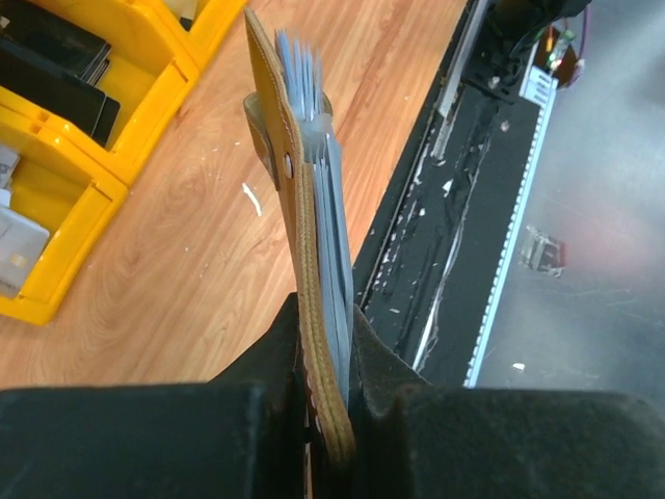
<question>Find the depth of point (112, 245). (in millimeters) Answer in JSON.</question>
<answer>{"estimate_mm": 367}</answer>
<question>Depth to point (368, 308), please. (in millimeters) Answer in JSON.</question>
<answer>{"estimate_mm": 417}</answer>
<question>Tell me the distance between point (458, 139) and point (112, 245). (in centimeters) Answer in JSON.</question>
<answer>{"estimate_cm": 35.8}</answer>
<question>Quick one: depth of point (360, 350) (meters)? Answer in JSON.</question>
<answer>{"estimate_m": 0.101}</answer>
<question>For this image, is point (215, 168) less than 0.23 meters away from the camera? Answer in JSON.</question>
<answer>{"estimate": false}</answer>
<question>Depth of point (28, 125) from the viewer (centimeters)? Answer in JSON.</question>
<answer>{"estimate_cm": 29.6}</answer>
